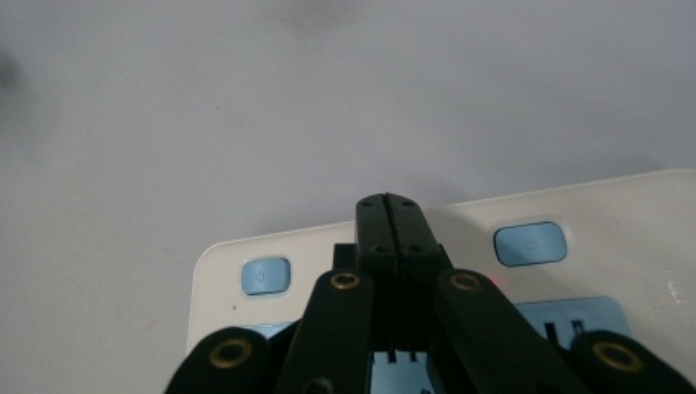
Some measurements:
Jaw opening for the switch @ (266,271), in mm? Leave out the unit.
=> 11
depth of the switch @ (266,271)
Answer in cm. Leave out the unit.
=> 12.4
